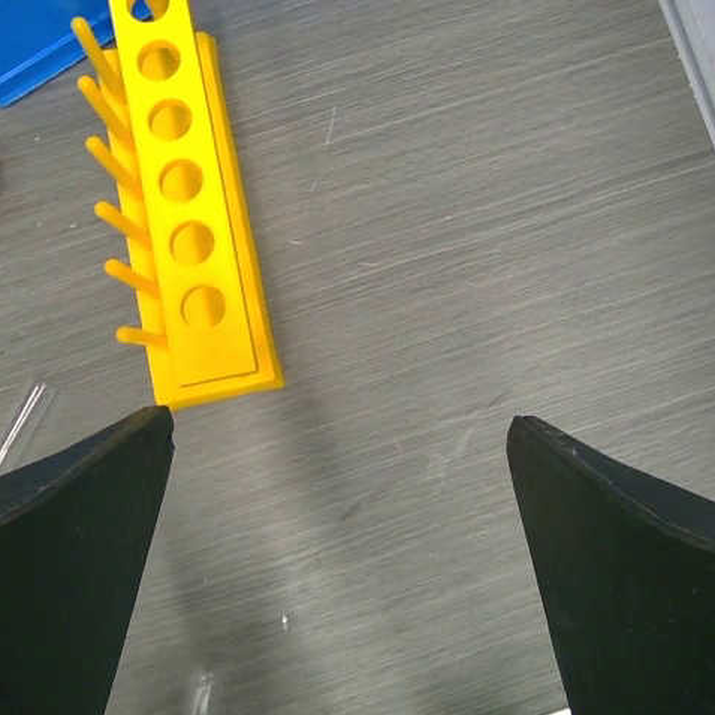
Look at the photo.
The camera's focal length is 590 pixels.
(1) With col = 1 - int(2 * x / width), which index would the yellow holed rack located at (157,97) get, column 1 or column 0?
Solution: column 1
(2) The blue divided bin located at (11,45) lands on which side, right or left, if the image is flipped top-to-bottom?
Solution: left
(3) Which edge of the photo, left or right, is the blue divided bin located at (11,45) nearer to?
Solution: left
